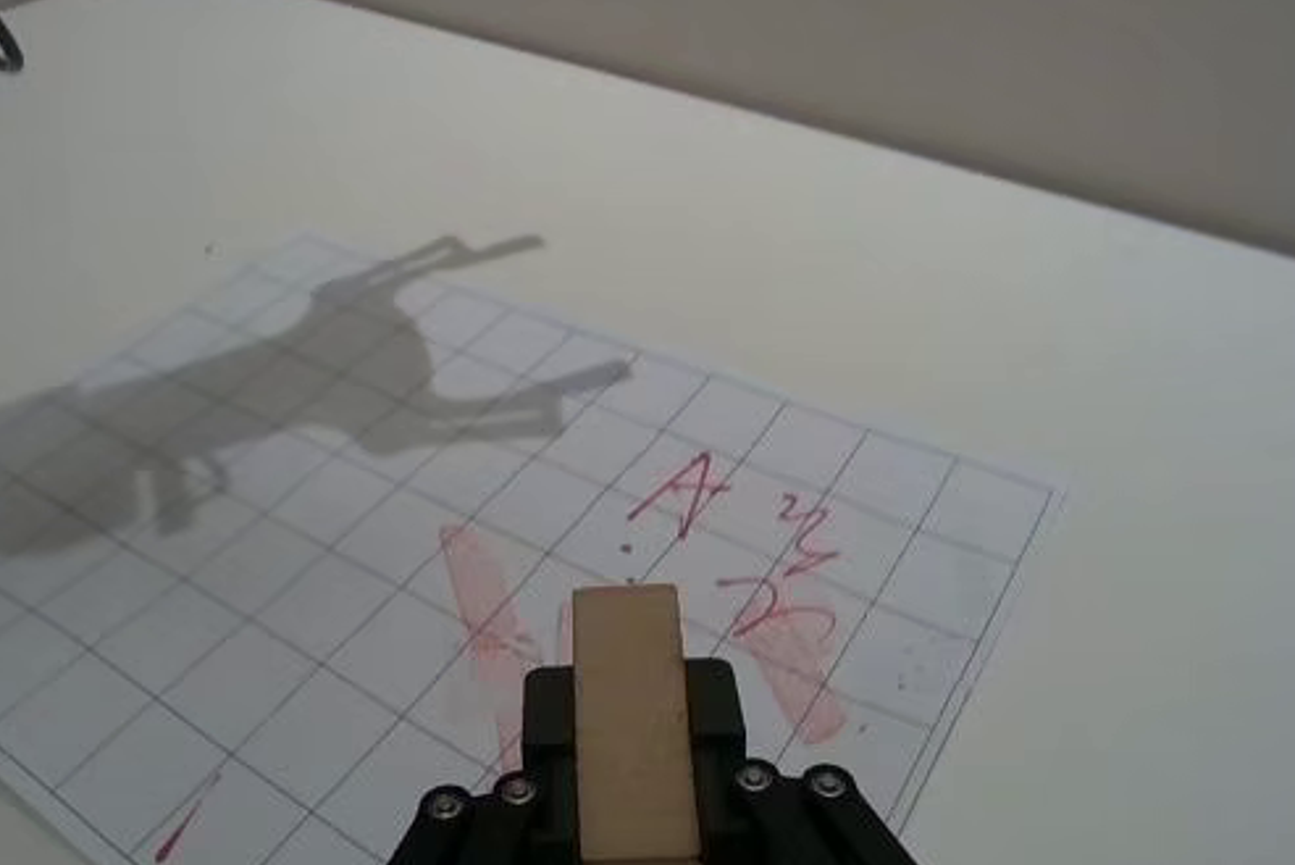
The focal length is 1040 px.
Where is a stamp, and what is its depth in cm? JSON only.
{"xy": [629, 719], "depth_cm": 15.3}
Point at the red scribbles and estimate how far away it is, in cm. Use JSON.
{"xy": [700, 495], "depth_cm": 27.3}
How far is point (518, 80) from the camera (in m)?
0.480
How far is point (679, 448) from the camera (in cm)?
28.7
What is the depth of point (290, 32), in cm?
52.9
